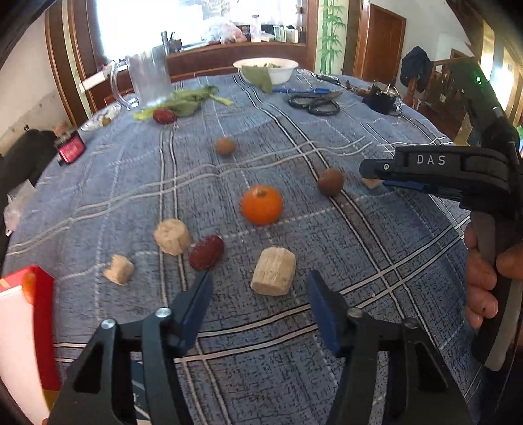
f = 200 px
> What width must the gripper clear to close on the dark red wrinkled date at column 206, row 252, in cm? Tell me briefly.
About 2.0cm, judging by the image.
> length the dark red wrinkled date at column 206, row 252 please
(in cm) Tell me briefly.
Best guess, 2.8cm.
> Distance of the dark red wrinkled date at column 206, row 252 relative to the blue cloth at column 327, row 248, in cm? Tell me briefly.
About 8.8cm.
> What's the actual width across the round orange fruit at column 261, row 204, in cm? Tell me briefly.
Just about 3.3cm.
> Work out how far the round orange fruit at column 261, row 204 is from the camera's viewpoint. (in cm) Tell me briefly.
Around 14.5cm.
